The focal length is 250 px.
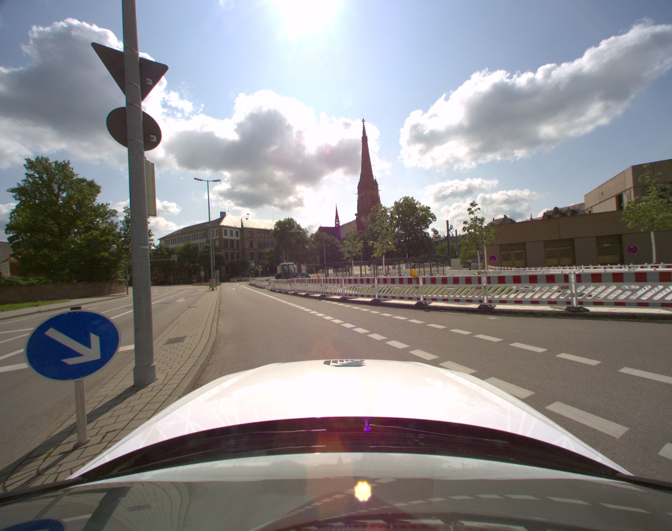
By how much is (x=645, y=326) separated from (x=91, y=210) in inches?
2374

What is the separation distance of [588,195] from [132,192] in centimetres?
3498

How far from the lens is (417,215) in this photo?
75.8m

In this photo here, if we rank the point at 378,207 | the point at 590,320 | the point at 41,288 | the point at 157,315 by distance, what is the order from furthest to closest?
the point at 41,288, the point at 378,207, the point at 157,315, the point at 590,320

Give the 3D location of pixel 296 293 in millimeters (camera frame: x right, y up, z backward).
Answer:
(-3222, -2094, -18174)

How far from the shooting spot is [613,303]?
6657 millimetres

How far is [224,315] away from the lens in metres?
9.38

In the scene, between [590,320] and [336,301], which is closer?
[590,320]

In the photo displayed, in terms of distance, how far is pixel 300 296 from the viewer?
16.0 meters

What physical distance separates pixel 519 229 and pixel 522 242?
1095 millimetres

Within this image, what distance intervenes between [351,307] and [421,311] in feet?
8.61

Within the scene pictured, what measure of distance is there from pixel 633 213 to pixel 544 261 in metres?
7.20

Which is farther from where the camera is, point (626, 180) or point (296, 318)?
point (626, 180)

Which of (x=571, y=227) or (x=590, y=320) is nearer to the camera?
(x=590, y=320)

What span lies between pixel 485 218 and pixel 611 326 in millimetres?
12106

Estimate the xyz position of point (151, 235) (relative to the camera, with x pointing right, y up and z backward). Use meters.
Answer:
(-35.59, 5.24, -47.23)

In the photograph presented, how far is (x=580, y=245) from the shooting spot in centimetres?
1899

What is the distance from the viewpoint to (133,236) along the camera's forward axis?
142 ft

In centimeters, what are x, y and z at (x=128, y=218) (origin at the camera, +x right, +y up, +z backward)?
(-3871, 810, -4591)

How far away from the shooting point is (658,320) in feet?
19.1

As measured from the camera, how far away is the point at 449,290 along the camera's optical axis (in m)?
16.1

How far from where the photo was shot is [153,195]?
380 centimetres

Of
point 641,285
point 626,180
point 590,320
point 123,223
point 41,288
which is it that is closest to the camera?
point 590,320
